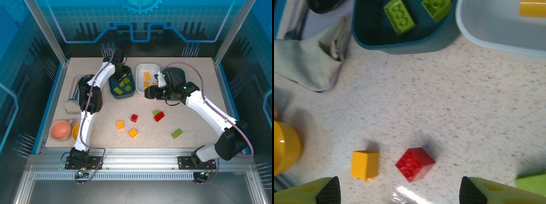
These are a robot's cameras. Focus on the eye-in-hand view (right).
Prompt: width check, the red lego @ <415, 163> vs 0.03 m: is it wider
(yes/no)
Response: Yes

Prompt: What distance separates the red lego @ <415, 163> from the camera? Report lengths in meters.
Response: About 0.276 m from the camera.

